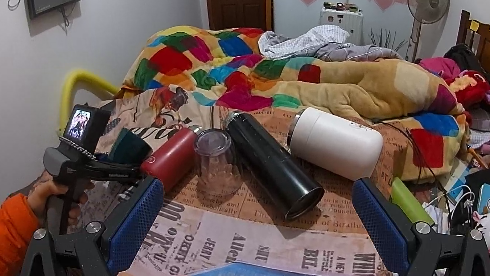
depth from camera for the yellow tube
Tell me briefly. 104.0 centimeters or so.
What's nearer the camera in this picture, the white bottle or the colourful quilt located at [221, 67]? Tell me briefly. The white bottle, by the look of it.
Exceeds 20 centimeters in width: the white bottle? no
